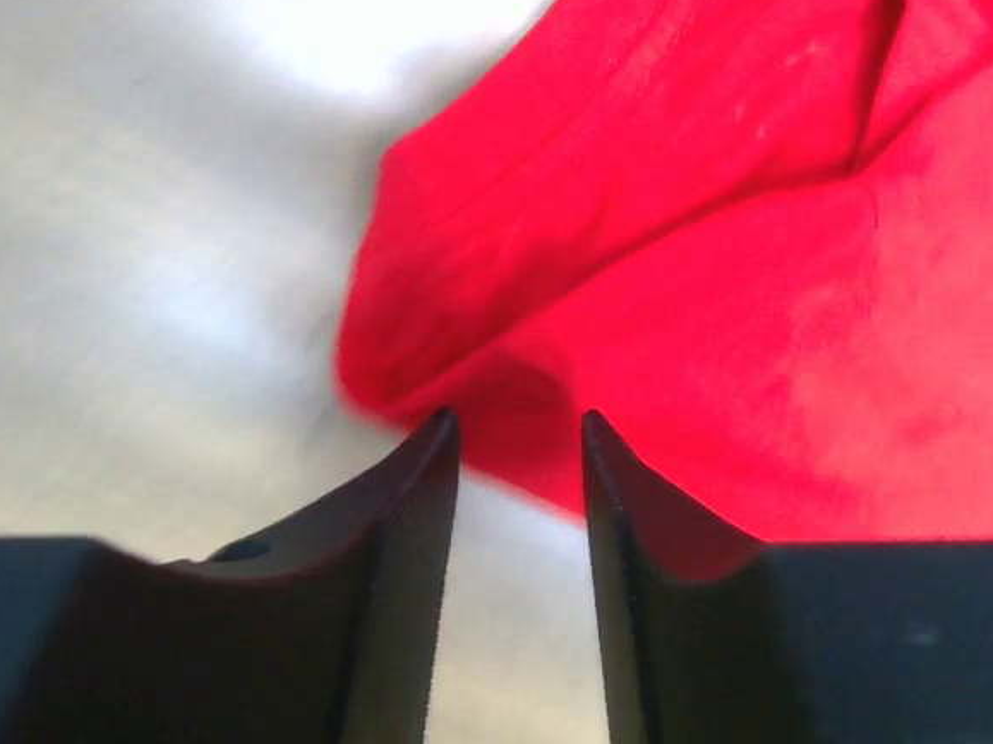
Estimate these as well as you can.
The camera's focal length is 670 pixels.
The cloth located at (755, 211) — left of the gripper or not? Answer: No
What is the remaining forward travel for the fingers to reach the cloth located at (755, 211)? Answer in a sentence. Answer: Ignoring sideways offset, the cloth located at (755, 211) is ahead of the fingertips along the gripper's pointing direction by 1.3 in.
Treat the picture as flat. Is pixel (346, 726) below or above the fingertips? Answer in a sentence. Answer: Pixel (346, 726) appears below the fingertips in the picture.
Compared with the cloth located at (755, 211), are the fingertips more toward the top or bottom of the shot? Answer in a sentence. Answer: The fingertips are closer to the bottom edge than the cloth located at (755, 211).
